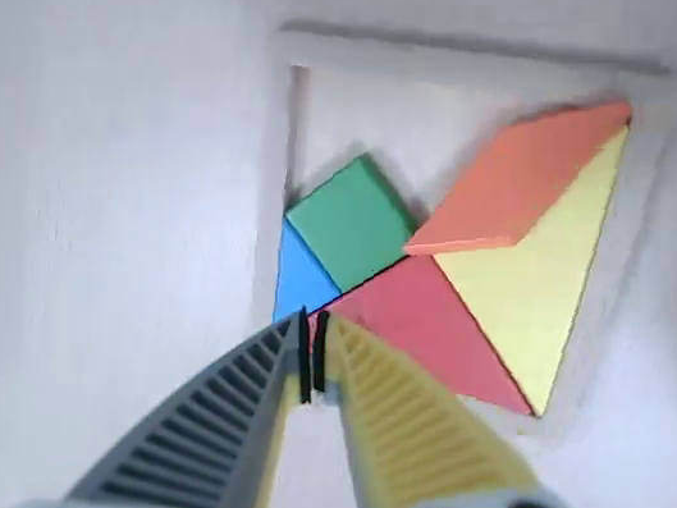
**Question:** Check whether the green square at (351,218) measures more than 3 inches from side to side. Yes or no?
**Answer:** No.

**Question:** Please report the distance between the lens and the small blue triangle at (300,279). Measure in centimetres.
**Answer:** About 21.2 centimetres.

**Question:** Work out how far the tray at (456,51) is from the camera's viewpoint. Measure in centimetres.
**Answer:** About 17.7 centimetres.

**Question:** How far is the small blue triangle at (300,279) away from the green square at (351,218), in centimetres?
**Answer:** About 3.2 centimetres.

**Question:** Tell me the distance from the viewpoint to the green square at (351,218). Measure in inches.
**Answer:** About 7.8 inches.

